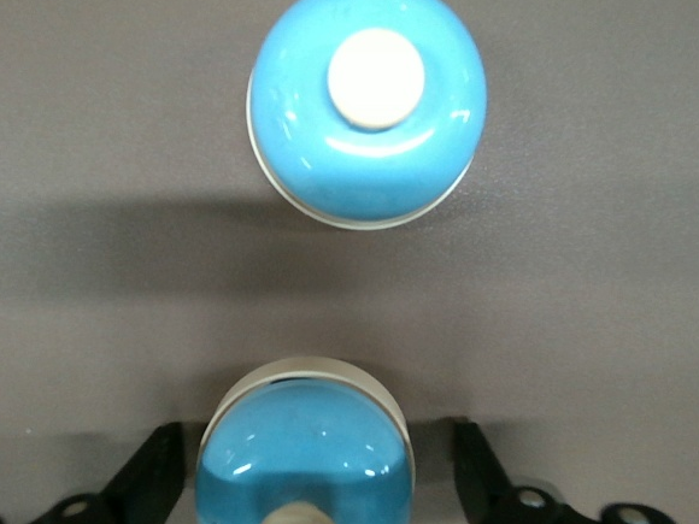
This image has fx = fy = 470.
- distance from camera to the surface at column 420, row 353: 14.2 cm
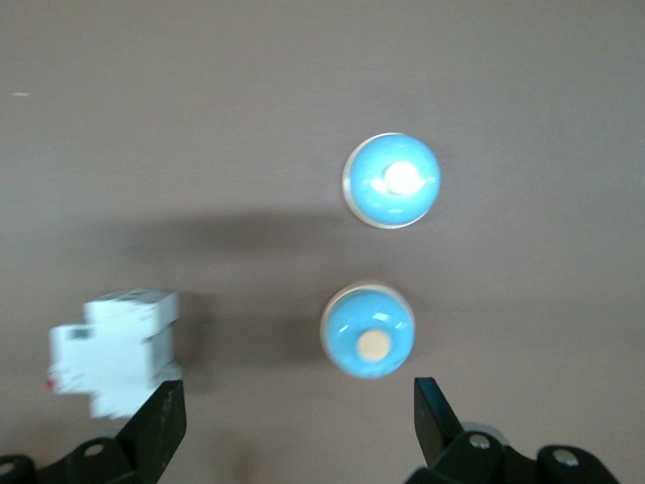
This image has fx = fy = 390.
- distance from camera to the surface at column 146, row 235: 27.6 cm
